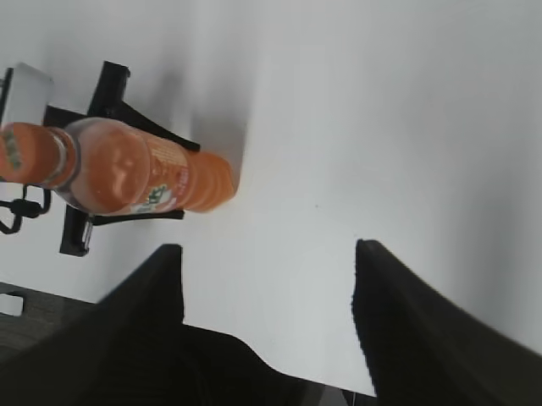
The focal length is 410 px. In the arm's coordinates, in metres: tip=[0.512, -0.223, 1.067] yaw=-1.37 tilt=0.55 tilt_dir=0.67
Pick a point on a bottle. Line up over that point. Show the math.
Bottle: pixel (144, 178)
Where the gripper would land: (342, 229)
Gap right in the picture: about -0.109 m
Gap up in the picture: about 0.040 m
Picture right, in the arm's axes = (cos(yaw), sin(yaw)) = (cos(-1.37), sin(-1.37)) = (0.199, -0.980)
Picture up, in the arm's axes = (-sin(yaw), cos(yaw)) = (0.980, 0.199)
Move = gap right * picture right + gap up * picture up = -0.109 * (0.199, -0.980) + 0.040 * (0.980, 0.199) = (0.018, 0.115) m
Goal = tip + move = (0.512, -0.223) + (0.018, 0.115) = (0.530, -0.108) m
Length of the move = sqrt(0.018^2 + 0.115^2) = 0.116 m
Lined up already (within 0.02 m)? 0.116 >= 0.02, so no
